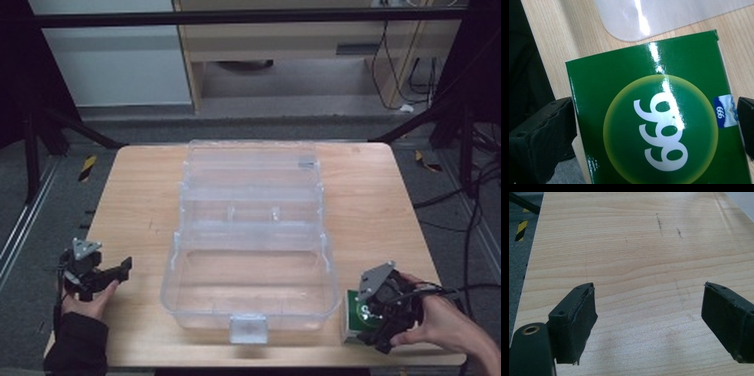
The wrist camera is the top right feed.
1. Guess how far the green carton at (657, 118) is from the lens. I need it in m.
Approx. 0.079 meters
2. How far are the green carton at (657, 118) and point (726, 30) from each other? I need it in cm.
Approx. 13.5 centimeters
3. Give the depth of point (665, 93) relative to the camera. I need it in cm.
Approx. 7.9 centimeters
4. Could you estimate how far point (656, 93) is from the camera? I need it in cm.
Approx. 7.9 centimeters
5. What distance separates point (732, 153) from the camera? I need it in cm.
Approx. 7.7 centimeters
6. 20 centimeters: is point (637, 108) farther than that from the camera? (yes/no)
No
